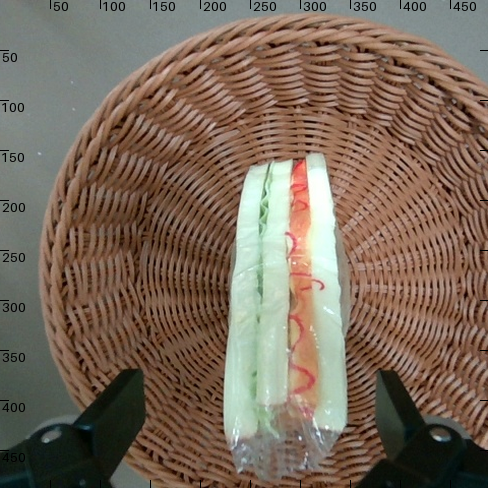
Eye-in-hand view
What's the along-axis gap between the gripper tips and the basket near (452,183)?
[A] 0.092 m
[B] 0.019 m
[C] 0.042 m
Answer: A
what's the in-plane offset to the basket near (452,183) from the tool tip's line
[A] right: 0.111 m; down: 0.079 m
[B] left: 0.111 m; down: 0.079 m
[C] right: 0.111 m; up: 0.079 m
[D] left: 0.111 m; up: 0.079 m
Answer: C
